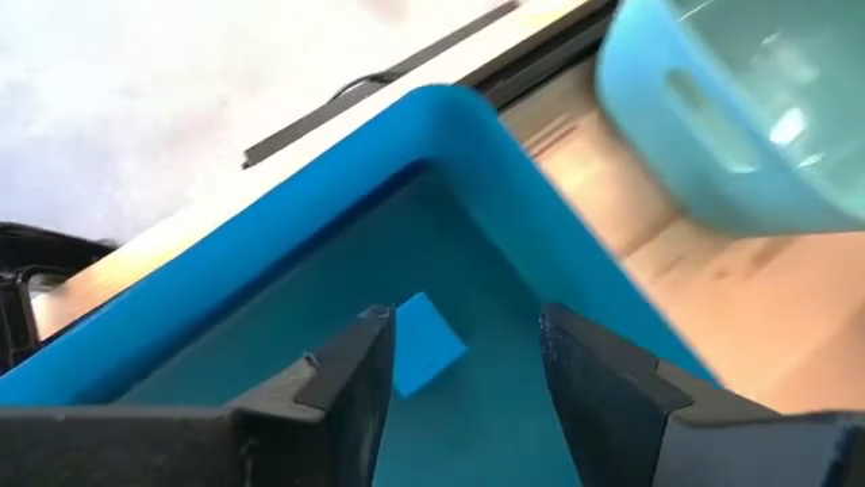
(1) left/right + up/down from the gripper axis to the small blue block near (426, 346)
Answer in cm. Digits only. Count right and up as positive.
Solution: (-1.4, -3.8)
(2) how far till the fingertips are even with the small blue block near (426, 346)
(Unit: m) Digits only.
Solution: 0.050
